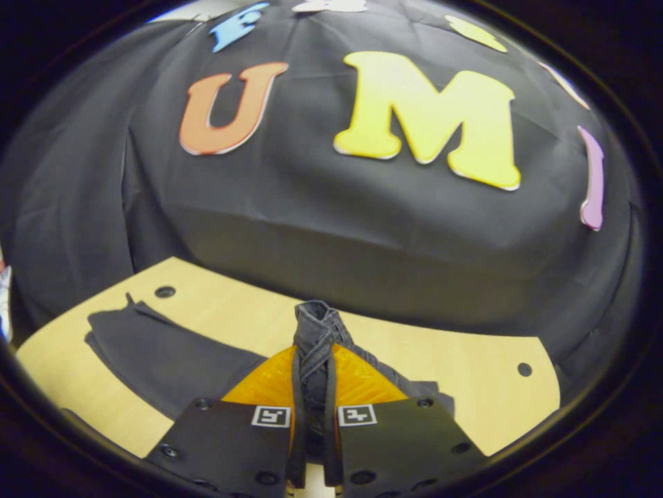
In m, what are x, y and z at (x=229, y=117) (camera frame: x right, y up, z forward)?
(-0.214, 0.331, 0.368)

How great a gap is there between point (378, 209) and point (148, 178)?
57.9 centimetres

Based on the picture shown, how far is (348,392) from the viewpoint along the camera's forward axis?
0.080m

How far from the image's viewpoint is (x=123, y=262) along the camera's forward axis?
46.4 centimetres

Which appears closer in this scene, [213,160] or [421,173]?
[421,173]

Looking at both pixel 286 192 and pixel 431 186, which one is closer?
pixel 431 186

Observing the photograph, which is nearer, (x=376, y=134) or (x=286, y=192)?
(x=376, y=134)

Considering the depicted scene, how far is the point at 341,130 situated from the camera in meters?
0.355

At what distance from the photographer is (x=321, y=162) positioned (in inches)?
14.98

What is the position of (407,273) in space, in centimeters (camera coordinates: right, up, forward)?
(15.0, -5.3, 41.3)

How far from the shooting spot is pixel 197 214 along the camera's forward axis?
469mm

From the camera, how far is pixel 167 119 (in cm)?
34.4

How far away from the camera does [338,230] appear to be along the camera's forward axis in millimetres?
414

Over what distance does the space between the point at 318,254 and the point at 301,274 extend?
66mm

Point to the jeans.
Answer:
(172, 353)

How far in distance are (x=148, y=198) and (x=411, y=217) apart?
0.647 metres

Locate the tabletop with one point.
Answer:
(476, 394)

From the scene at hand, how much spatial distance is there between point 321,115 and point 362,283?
1.264 feet

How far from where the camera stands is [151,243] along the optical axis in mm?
504
